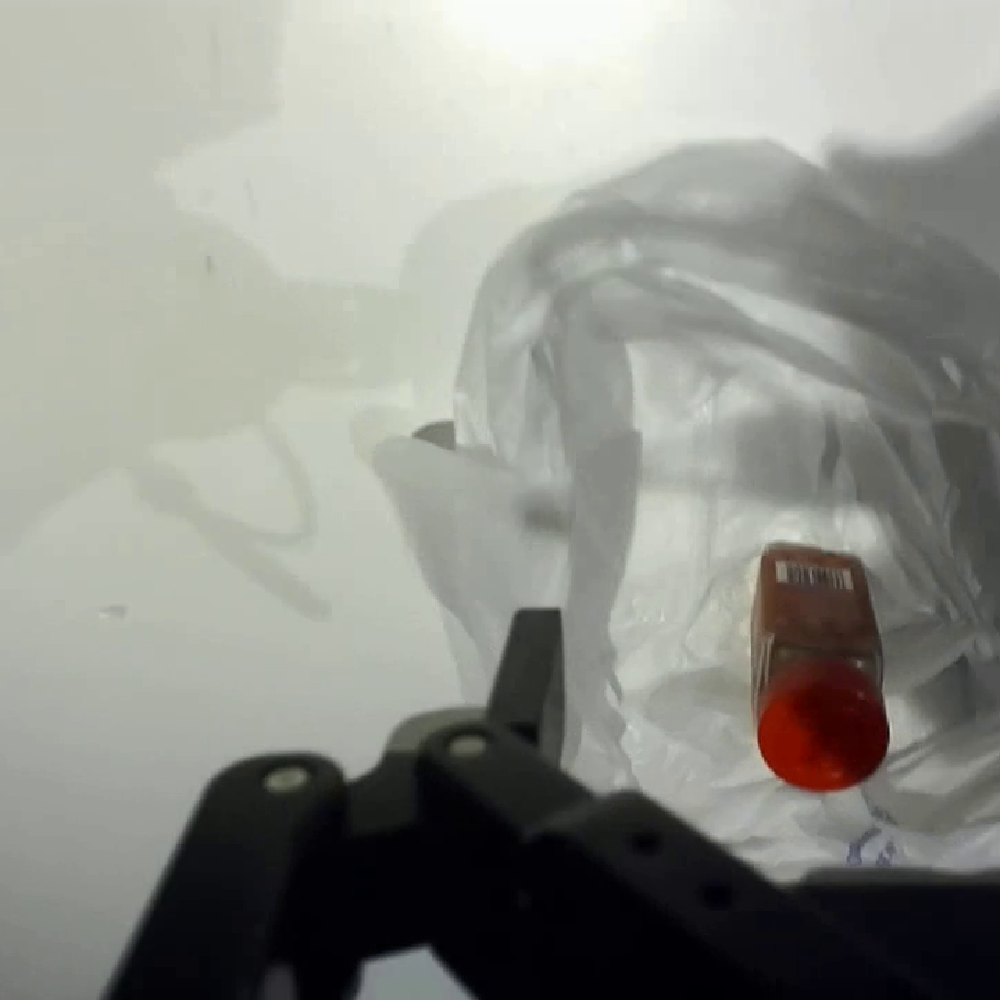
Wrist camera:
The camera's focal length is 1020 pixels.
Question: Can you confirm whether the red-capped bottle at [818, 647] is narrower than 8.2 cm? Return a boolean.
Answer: true

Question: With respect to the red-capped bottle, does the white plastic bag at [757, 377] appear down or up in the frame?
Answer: up

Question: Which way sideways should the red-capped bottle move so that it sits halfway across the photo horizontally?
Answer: left

